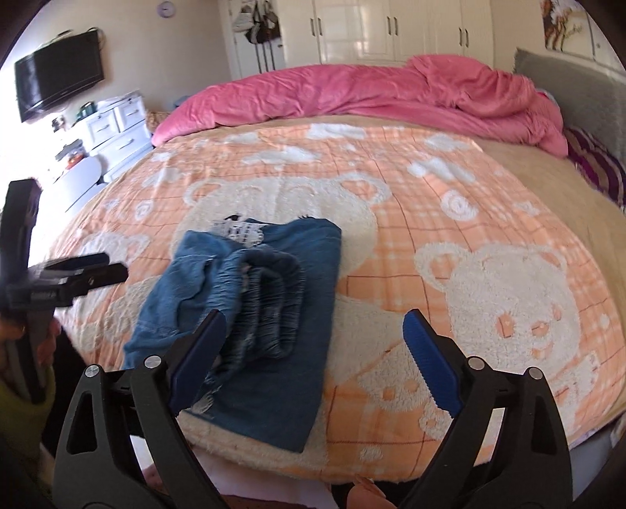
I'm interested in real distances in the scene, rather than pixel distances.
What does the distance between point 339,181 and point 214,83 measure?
9.981ft

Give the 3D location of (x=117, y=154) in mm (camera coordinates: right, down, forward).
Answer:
(-1273, -621, 1091)

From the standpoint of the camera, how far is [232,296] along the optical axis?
15.8 centimetres

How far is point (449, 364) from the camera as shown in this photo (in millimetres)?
66

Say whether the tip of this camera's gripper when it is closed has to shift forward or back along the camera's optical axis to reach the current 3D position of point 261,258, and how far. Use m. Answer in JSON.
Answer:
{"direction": "forward", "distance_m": 0.053}

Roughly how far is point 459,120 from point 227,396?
0.86 m

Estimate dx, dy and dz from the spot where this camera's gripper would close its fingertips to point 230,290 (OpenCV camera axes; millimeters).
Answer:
(-59, -8, 31)

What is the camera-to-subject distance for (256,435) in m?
0.14

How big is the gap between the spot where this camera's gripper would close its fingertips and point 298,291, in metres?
0.07

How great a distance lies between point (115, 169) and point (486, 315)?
1800 millimetres

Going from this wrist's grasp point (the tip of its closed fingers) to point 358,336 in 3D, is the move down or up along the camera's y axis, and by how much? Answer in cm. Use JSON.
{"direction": "down", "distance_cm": 3.7}

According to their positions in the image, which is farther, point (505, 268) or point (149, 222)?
point (149, 222)

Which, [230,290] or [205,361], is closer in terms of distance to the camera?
[205,361]

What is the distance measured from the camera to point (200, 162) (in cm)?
53.4

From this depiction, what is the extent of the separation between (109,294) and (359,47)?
2790 mm

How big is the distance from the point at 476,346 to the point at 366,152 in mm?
416

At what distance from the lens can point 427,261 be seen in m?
0.24

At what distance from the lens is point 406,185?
359mm

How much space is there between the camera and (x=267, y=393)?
0.516 ft

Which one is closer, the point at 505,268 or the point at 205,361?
the point at 205,361

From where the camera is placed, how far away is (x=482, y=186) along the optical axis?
1.131 feet

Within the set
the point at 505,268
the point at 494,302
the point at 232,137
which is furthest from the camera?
the point at 232,137

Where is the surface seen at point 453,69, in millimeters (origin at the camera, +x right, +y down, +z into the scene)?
(533, -682, 601)

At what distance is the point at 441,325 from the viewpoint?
184mm

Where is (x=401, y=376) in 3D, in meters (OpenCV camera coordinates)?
(0.069, 0.099, 0.160)

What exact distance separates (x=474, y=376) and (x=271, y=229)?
0.754ft

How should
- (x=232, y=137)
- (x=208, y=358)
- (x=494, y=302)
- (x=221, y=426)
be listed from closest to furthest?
(x=208, y=358) < (x=221, y=426) < (x=494, y=302) < (x=232, y=137)
